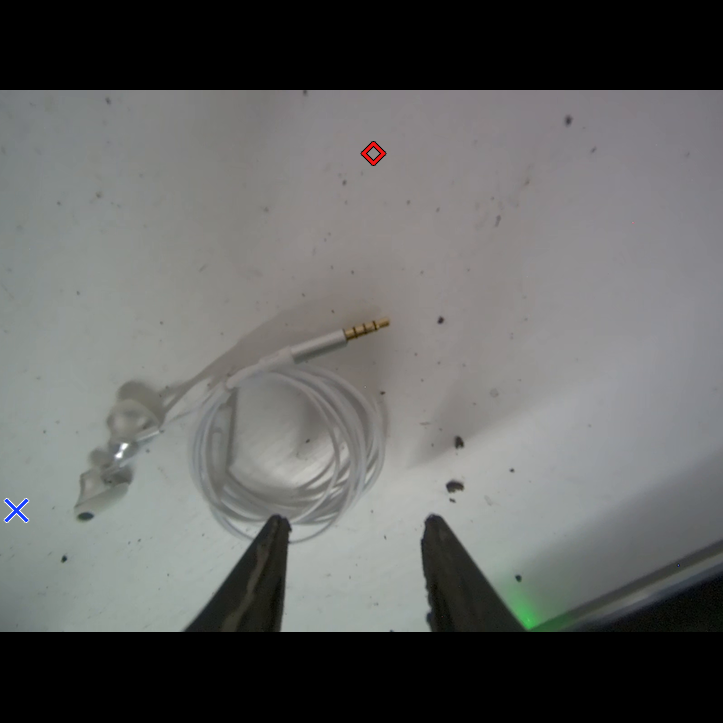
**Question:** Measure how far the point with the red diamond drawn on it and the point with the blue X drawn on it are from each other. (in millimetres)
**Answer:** Approximately 178 millimetres

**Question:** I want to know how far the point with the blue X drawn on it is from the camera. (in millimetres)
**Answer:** Approximately 115 millimetres

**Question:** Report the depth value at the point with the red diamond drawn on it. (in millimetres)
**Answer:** Approximately 82 millimetres

